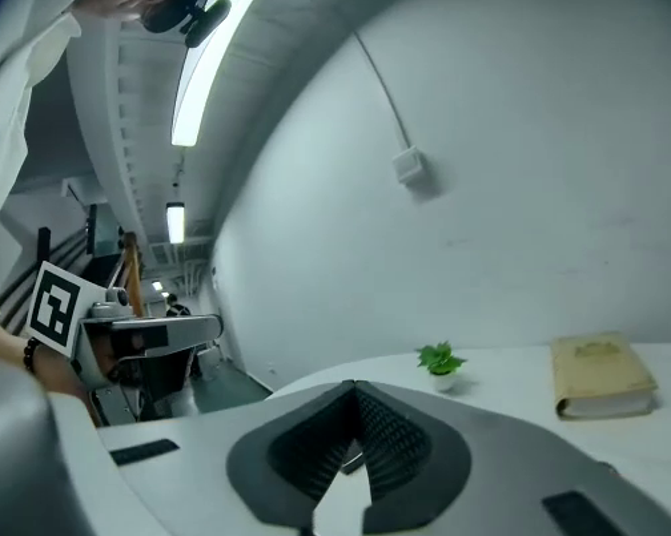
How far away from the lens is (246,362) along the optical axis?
9.237 feet

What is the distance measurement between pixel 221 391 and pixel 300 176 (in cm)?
341.6

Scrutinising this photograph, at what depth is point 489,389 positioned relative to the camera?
304 mm

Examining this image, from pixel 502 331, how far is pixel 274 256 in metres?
1.406

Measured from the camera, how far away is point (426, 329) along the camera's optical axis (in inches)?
24.73

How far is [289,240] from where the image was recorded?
1.273 meters

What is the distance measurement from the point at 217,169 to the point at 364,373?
273.8 centimetres

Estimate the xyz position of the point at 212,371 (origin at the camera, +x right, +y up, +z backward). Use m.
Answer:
(-2.626, -2.103, -3.597)

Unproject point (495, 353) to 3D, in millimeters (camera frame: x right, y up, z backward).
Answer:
(441, -230, -425)

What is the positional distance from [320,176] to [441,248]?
2.306ft

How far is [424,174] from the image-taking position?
586mm

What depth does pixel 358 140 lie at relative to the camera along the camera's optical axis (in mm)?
775

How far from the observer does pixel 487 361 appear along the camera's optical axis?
406 mm

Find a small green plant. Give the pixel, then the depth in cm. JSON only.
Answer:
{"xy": [441, 362], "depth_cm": 36.3}

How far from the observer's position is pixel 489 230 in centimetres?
45.9

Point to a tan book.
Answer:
(603, 377)

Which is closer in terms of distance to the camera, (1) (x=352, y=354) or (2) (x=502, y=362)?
(2) (x=502, y=362)

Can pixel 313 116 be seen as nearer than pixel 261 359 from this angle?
Yes

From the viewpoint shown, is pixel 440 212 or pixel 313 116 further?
pixel 313 116
